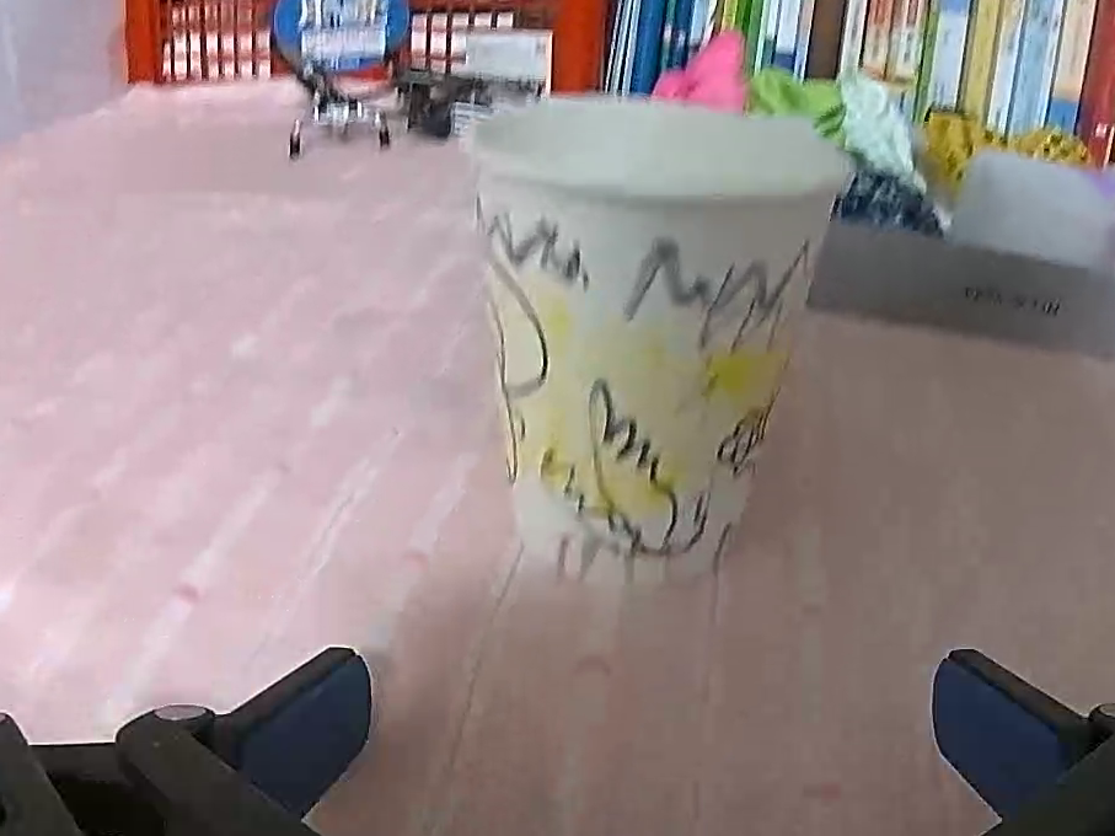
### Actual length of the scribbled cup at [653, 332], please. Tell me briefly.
Best guess, 0.102 m.

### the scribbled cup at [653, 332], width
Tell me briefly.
Roughly 0.059 m.

